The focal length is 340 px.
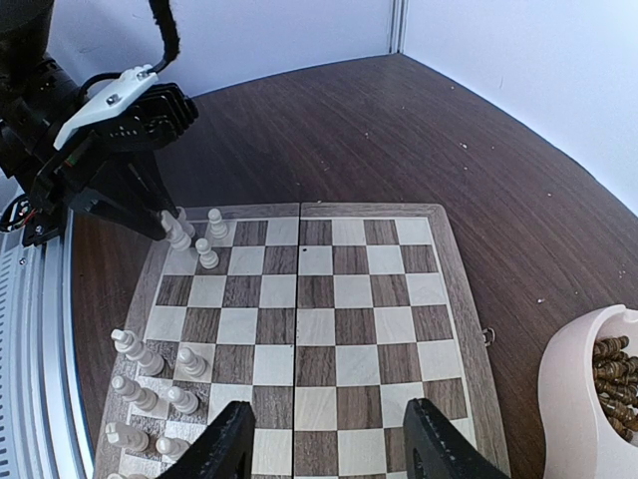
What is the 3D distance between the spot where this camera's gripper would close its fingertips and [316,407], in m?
0.12

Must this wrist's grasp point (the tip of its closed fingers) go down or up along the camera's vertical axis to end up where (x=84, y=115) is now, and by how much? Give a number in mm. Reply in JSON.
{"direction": "up", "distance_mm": 118}

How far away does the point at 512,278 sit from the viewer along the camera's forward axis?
0.30m

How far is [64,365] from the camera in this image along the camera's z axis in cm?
23.1

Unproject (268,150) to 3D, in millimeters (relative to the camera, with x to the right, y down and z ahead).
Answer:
(-72, -113, 429)

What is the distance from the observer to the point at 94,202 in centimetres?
20.3

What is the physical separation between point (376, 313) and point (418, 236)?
9.0 cm

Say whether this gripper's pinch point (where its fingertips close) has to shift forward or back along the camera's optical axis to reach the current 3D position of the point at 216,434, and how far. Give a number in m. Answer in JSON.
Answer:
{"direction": "back", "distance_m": 0.021}

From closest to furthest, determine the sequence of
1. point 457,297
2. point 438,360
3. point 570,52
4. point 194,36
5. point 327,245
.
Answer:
1. point 438,360
2. point 457,297
3. point 327,245
4. point 570,52
5. point 194,36

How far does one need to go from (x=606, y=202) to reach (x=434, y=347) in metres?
0.39

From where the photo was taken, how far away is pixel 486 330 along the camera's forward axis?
26.1 centimetres

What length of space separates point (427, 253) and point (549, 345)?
0.14 meters

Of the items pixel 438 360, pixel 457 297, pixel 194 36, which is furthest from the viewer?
pixel 194 36

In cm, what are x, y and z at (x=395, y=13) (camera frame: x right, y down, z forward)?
(17.3, -54.0, 68.5)

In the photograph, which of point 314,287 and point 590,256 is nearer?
point 314,287

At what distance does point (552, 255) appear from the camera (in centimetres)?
31.3

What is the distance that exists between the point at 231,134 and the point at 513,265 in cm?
40.1

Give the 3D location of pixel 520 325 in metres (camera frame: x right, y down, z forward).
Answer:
(0.177, 0.080, 0.262)

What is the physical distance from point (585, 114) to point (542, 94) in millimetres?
88

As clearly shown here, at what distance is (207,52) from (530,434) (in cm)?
72.8

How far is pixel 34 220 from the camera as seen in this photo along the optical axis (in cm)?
33.3

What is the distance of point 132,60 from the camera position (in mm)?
482

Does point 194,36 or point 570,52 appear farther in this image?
point 194,36

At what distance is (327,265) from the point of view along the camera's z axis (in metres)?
0.28

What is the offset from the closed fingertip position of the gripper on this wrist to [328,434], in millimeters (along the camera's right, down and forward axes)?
(1, 71, 98)

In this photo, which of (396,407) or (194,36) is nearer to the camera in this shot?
(396,407)

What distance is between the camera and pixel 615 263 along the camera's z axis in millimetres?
302
